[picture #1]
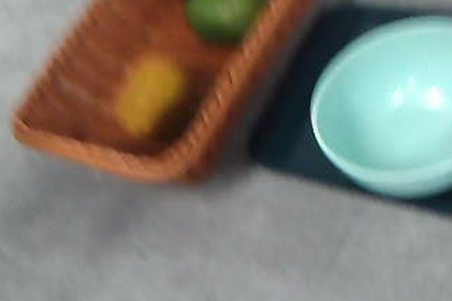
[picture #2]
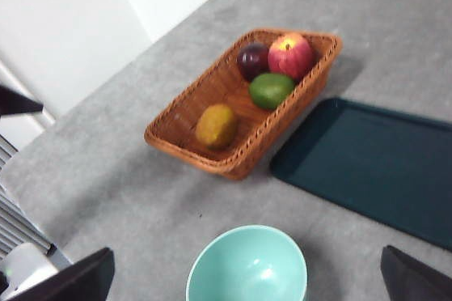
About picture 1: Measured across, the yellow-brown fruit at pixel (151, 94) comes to six centimetres.
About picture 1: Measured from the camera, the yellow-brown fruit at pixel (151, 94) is forty-eight centimetres away.
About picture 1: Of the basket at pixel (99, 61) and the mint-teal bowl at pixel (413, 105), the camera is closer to the mint-teal bowl.
